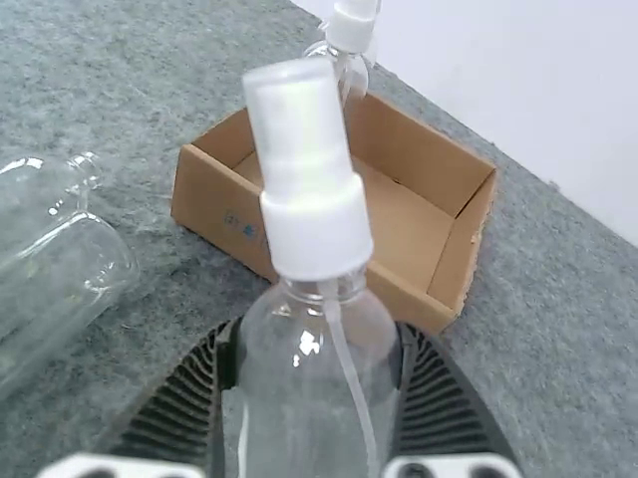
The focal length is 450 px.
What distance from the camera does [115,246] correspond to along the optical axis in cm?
23.9

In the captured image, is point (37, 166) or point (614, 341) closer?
point (37, 166)

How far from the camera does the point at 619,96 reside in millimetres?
374

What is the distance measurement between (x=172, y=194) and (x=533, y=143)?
345 millimetres

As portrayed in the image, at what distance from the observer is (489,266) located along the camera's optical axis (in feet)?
1.109

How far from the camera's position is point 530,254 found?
365 millimetres

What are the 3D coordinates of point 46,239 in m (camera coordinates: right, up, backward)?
(-0.142, 0.000, -0.227)

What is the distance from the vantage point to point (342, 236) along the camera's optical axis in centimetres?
9.2

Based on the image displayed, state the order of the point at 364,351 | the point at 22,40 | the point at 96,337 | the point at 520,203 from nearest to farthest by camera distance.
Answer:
the point at 364,351 < the point at 96,337 < the point at 22,40 < the point at 520,203

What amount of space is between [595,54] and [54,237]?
1.360 feet

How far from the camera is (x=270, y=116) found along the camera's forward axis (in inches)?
3.30

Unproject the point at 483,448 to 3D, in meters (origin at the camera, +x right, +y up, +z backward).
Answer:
(0.027, -0.037, -0.080)

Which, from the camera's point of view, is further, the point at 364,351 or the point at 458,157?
the point at 458,157

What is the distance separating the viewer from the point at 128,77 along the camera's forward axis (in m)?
0.330

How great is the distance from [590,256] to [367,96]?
24.3 centimetres

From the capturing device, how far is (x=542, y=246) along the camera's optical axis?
14.86 inches

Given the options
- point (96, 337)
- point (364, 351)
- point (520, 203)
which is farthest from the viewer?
point (520, 203)

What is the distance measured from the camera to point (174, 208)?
0.836ft

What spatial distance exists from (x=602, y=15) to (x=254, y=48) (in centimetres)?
29.2

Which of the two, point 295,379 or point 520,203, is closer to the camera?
point 295,379

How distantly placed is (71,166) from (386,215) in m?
0.204

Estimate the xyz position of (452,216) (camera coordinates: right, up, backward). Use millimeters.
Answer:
(97, 18, -353)

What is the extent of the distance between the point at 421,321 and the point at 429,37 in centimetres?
32.4
